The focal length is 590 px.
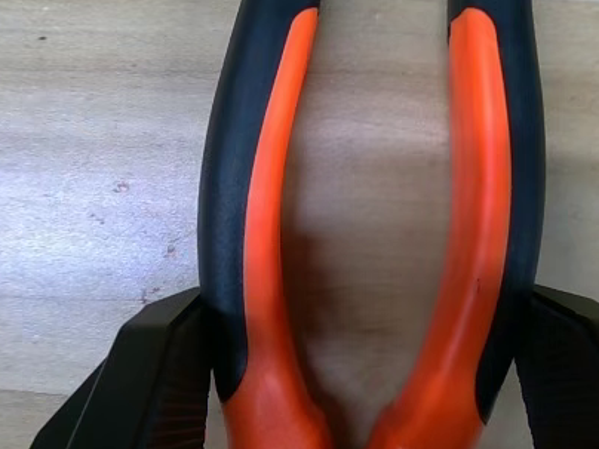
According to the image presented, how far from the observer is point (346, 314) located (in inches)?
4.12

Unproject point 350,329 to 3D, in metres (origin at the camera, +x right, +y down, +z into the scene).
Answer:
(0.009, 0.019, 0.105)

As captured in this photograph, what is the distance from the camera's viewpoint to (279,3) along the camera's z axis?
0.09m

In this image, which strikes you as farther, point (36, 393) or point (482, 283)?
point (36, 393)

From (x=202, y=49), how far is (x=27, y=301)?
5.7 cm

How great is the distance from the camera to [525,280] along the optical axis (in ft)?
0.29

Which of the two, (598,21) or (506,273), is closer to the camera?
(506,273)

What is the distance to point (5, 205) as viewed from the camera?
0.11 meters

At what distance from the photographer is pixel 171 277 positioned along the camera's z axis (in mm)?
108

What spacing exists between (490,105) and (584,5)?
4.0 cm

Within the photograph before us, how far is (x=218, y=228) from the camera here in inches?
3.45

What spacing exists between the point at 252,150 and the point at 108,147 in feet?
0.12

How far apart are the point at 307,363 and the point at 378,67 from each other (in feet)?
0.18

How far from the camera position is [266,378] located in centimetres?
8.6

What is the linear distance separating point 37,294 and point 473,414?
80 mm

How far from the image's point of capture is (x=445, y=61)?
10.9 cm

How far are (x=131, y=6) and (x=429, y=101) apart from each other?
59mm

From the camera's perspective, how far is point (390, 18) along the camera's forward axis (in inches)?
4.31

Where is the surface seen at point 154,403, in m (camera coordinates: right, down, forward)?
(-0.016, 0.020, 0.065)

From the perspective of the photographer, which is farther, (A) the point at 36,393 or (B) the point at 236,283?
(A) the point at 36,393

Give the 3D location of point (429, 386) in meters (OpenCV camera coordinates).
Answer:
(0.019, 0.024, 0.087)
